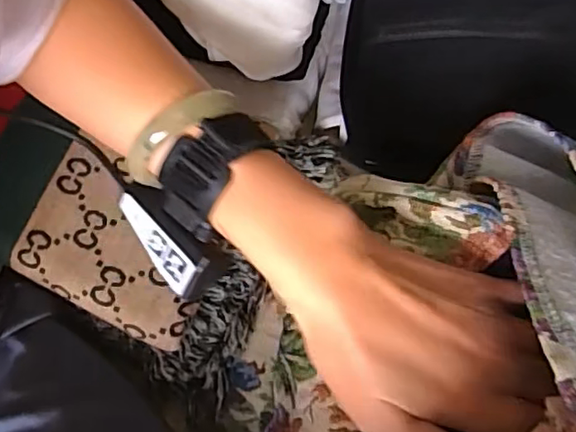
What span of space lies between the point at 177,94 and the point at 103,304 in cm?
16.2

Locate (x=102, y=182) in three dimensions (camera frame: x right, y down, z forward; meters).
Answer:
(-0.127, -0.022, 0.404)

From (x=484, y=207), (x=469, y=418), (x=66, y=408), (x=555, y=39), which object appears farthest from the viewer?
(x=555, y=39)

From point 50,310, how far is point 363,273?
0.824ft

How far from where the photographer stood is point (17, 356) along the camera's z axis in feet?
1.316

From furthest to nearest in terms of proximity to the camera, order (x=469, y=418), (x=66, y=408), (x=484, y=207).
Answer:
(x=66, y=408)
(x=484, y=207)
(x=469, y=418)

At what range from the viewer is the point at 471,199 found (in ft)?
1.078

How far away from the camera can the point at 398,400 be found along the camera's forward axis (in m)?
0.276

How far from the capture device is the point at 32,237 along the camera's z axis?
39.1 centimetres

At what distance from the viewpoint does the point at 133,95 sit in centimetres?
29.7

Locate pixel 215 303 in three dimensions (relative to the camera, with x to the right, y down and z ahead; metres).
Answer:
(-0.051, 0.061, 0.432)

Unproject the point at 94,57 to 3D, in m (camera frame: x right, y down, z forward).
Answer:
(-0.098, -0.080, 0.295)

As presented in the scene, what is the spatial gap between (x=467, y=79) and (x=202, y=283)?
24.6 centimetres

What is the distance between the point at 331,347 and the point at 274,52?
0.212 meters

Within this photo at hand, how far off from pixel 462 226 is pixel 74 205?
244 mm

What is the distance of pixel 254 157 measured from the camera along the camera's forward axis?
29.5 centimetres

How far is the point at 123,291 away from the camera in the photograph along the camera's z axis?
0.389 metres

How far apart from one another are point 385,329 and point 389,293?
1.6 cm

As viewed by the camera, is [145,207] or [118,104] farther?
[145,207]

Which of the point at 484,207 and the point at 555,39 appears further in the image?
the point at 555,39

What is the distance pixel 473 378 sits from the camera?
28.1 cm

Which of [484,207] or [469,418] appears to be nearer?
[469,418]

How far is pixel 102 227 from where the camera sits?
0.396m
